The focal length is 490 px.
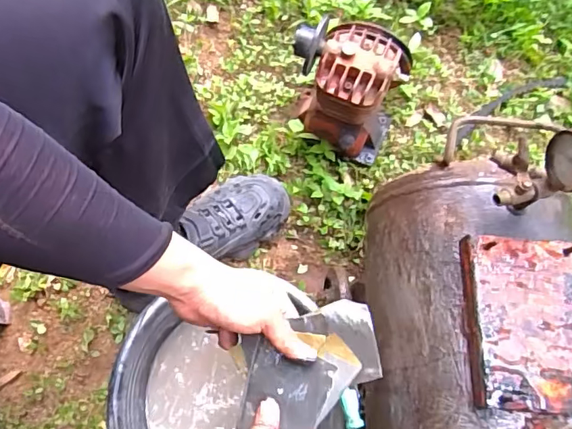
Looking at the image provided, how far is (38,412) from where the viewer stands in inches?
26.35

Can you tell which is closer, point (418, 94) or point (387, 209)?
point (387, 209)

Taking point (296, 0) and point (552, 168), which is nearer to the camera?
point (552, 168)

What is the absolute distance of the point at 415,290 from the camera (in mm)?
528

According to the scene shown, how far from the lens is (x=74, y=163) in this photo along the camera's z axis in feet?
1.082

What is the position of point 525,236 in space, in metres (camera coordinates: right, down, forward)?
(0.229, 0.021, 0.503)

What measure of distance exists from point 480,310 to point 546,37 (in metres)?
0.601

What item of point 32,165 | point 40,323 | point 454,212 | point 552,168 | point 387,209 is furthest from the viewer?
point 40,323

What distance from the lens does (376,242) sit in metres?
0.599

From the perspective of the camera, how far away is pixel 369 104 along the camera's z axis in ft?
2.155

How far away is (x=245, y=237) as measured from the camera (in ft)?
2.426

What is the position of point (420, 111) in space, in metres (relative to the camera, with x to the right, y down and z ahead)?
(0.221, -0.172, 0.851)

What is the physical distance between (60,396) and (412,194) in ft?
1.819

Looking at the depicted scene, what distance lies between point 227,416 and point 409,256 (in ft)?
0.964

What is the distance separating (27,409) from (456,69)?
86.2 centimetres

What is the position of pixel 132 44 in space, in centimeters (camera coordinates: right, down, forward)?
(-11.5, -12.7, 35.7)

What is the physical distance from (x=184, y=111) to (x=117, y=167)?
0.105 meters

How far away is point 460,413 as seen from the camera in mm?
469

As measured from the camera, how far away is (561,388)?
1.482 feet

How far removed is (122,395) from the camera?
0.514m

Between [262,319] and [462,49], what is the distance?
0.666 m

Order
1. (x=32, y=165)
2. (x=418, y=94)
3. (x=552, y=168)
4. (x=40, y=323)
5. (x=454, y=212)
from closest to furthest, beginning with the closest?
(x=32, y=165)
(x=552, y=168)
(x=454, y=212)
(x=40, y=323)
(x=418, y=94)

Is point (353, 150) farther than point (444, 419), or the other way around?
point (353, 150)
